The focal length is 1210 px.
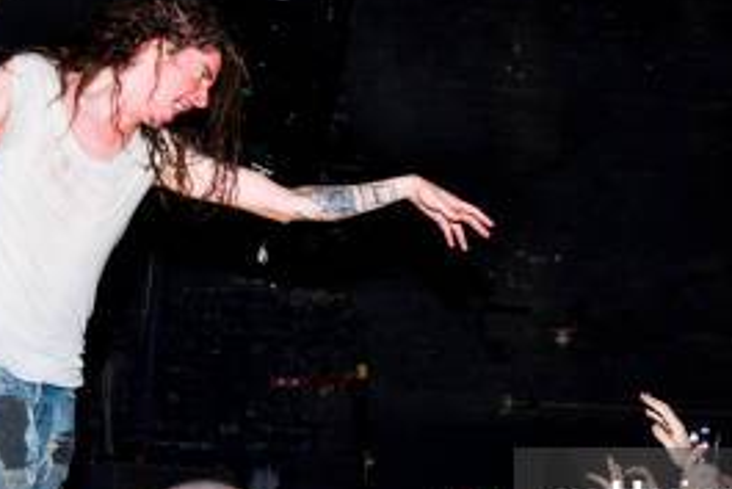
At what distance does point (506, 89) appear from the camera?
6968 mm

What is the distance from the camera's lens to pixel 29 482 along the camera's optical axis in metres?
2.23

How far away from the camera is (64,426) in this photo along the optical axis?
93.0 inches

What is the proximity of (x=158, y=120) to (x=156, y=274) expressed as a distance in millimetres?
3963

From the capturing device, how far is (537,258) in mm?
6828

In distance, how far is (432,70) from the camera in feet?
22.7

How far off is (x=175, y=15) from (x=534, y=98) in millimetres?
4675

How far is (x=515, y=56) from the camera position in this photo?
23.1ft

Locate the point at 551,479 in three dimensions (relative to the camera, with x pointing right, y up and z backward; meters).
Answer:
(1.02, -1.29, -6.55)

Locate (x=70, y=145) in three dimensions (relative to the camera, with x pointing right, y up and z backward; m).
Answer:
(-0.58, 0.19, -2.39)

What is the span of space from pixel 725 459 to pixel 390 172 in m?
2.51

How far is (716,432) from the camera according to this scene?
6.83 m

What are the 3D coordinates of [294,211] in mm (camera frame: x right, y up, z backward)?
(-163, 73, -2751)

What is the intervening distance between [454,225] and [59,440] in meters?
1.02

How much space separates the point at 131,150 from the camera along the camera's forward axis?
249 centimetres

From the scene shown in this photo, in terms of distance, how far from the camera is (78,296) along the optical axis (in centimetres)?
239
